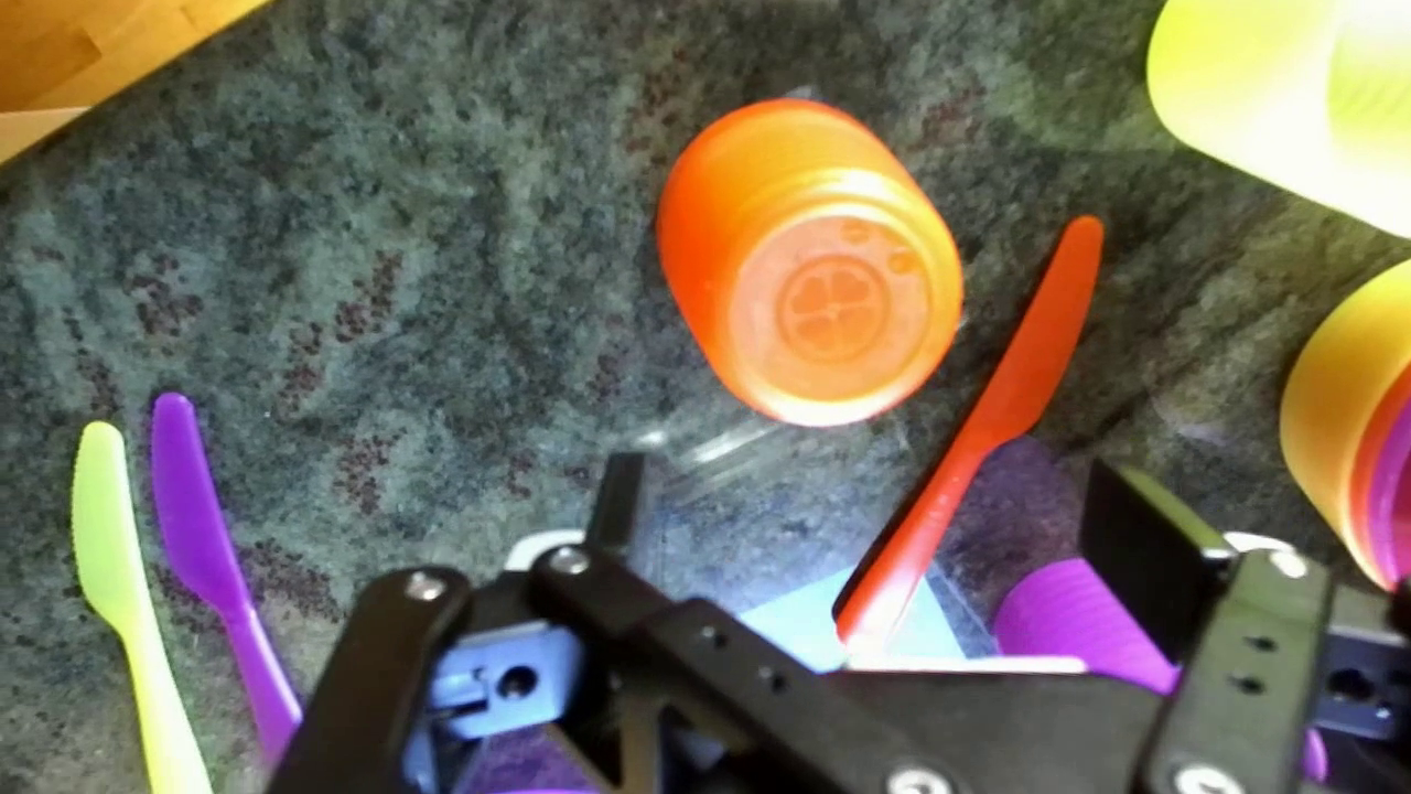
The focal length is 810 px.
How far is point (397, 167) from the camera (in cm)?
23.4
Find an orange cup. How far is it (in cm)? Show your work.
Pixel: (810, 257)
Edge pixels: (696, 339), (916, 185)
Size in the image = √((916 − 696)² + (339 − 185)²) = 269 px
Actual size ≈ 5.5 cm
Distance = focal length × actual size / size in the image = 810 × 5.5 / 269 = 16.6 cm
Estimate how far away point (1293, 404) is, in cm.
26.7
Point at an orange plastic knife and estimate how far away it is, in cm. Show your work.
Pixel: (1021, 387)
Edge pixels: (852, 652), (1102, 242)
Size in the image = √((1102 − 852)² + (652 − 242)²) = 480 px
Actual size ≈ 17.1 cm
Distance = focal length × actual size / size in the image = 810 × 17.1 / 480 = 28.9 cm
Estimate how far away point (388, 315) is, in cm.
25.1
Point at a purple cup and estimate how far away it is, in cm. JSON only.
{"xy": [1061, 619], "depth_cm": 26.9}
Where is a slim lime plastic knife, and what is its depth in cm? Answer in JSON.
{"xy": [105, 527], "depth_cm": 27.3}
